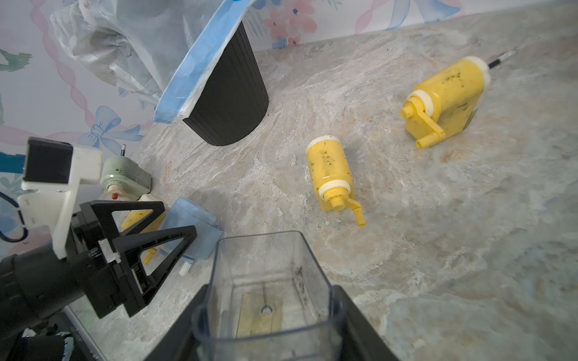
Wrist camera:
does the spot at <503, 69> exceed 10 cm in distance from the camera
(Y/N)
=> Y.
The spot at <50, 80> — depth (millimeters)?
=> 484 mm.
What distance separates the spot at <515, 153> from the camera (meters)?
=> 0.243 m.
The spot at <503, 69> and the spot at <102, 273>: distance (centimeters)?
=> 55.1 cm.
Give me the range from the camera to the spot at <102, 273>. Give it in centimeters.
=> 17.6 cm.
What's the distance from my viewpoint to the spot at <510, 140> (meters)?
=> 0.251 m.
